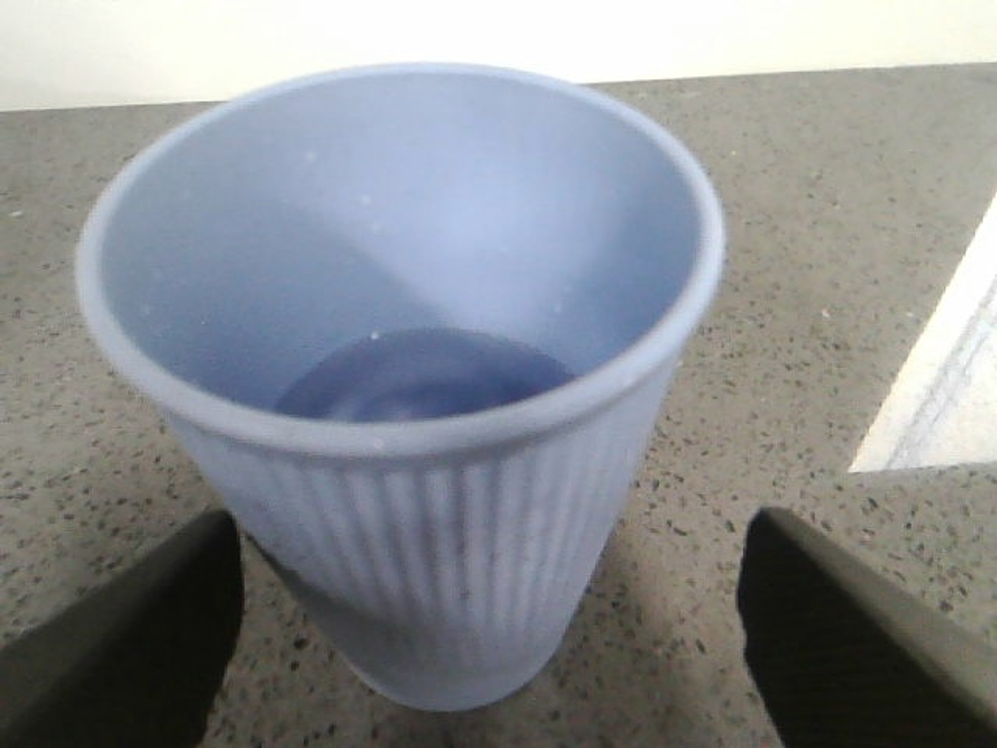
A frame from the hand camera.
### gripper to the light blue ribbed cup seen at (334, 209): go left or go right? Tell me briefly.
I'm going with left.

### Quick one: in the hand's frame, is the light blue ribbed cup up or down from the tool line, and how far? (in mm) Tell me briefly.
49 millimeters up relative to the gripper axis.

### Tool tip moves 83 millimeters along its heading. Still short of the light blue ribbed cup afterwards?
no

